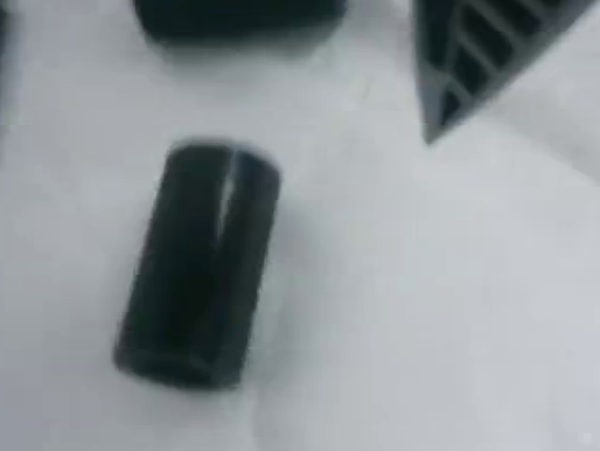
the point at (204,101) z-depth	157 mm.
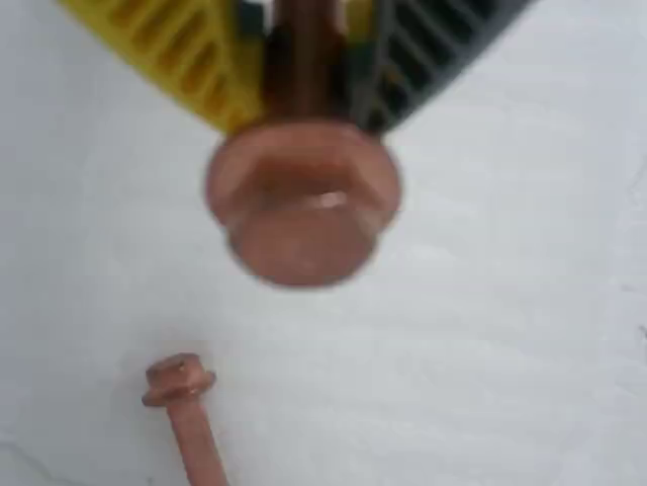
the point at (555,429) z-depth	246 mm.
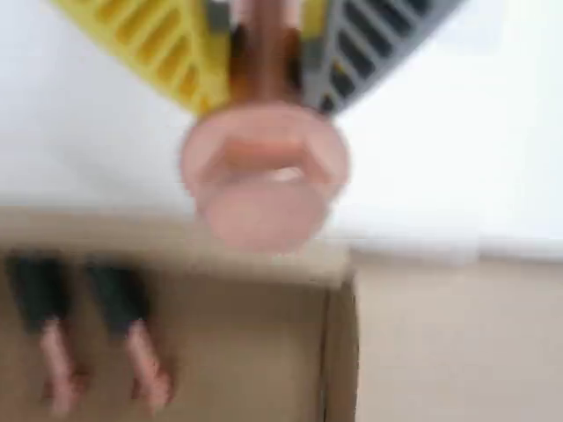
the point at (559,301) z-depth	282 mm.
